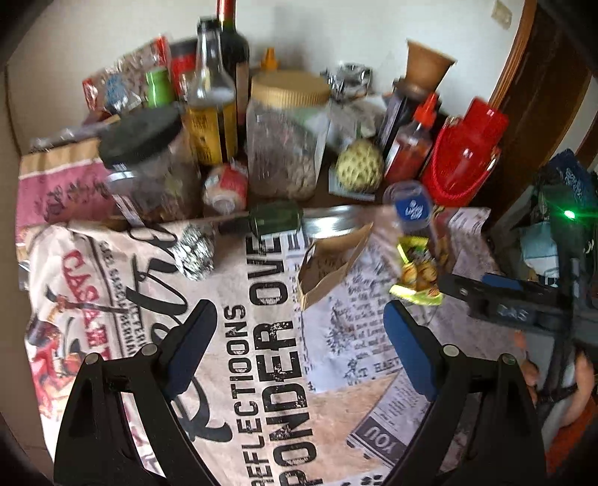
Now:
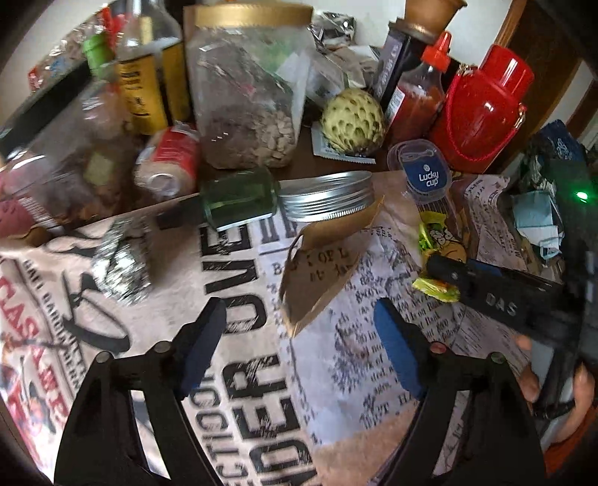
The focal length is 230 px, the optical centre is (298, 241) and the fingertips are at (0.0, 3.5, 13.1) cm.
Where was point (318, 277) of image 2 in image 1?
[323, 275]
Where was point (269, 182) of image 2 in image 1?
[296, 211]
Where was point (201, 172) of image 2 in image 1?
[248, 198]
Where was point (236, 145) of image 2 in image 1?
[274, 182]
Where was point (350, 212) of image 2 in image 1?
[348, 234]
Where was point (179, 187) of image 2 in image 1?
[234, 207]
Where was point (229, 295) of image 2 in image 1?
[263, 281]
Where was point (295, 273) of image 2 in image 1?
[309, 271]
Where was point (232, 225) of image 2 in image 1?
[270, 236]
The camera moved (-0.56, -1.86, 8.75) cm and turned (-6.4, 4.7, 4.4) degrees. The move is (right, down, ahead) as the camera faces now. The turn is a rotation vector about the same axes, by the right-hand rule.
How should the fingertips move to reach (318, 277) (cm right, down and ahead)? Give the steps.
Same point in image 1: (323, 275)
Lens distortion: small
Corrected for the turn = (323, 275) rotated by (6.4, -4.7, -4.4) degrees = (305, 248)
Shift in y = 248 − 277 = -29 px
Pixels from centre = 248 − 241 = 7 px
Depth = (focal length × move down − pixels from centre × move ahead) / shift = (230 × (-1.86) − 7 × 8.75) / (-29) = (-427.8 − 61.25) / (-29) = -489.05 / (-29) = 16.9 cm
Right of the camera = (x − centre x) × depth / focal length = (318 − 298) × 16.9 / 230 = 1.5 cm
Down from the camera = (y − centre y) × depth / focal length = (277 − 241) × 16.9 / 230 = 2.6 cm
Offset = (right, down, depth) − fingertips = (1.5, 2.6, 16.9) − (0.0, 3.5, 13.1) = (1.5, -0.9, 3.8) cm
Is that point where the fingertips would close? no
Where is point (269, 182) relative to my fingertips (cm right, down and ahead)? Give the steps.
Same point in image 1: (296, 211)
Lens distortion: small
Corrected for the turn = (296, 211) rotated by (6.4, -4.7, -4.4) degrees = (273, 185)
Shift in x = 273 − 269 = 4 px, too small to triangulate
Estimated depth ≈ 15.8 cm
Right of the camera = (x − centre x) × depth / focal length = (269 − 298) × 15.8 / 230 = -2.0 cm
Down from the camera = (y − centre y) × depth / focal length = (182 − 241) × 15.8 / 230 = -4.1 cm
Offset = (right, down, depth) − fingertips = (-2.0, -4.1, 15.8) − (0.0, 3.5, 13.1) = (-2.0, -7.6, 2.7) cm
Is that point where the fingertips would close? no
